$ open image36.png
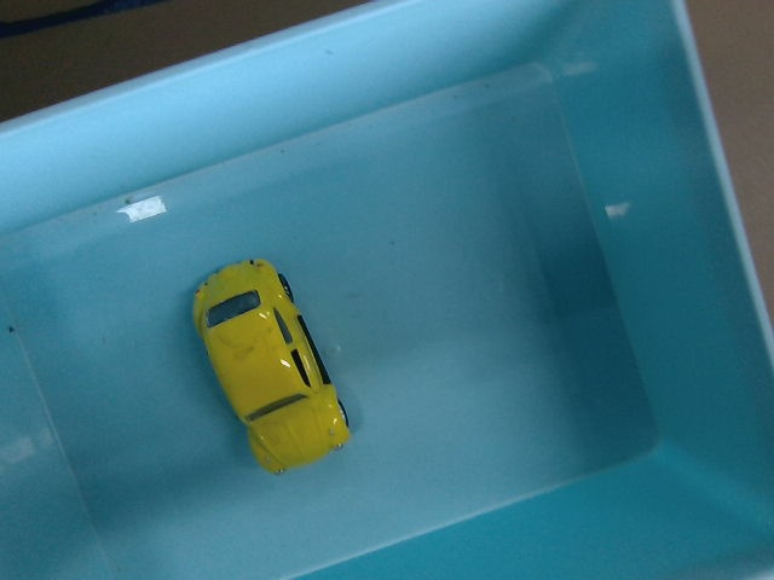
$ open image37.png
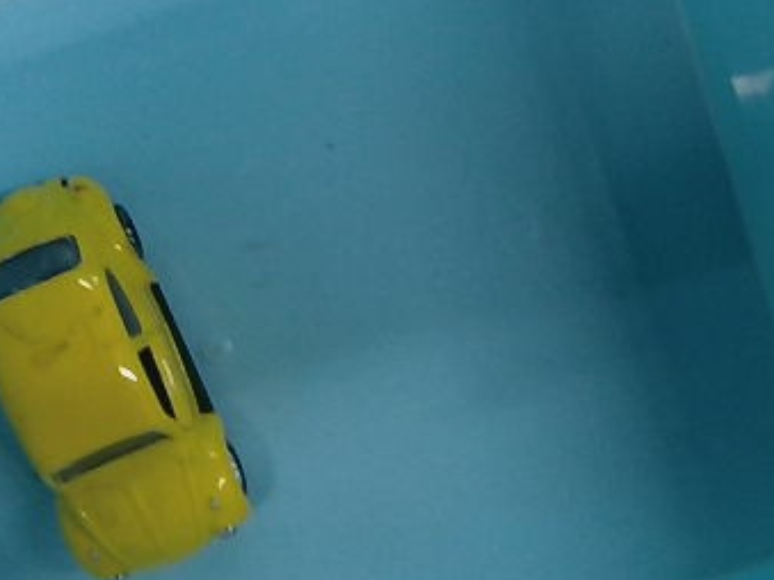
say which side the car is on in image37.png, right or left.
Left
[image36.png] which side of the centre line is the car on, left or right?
Left
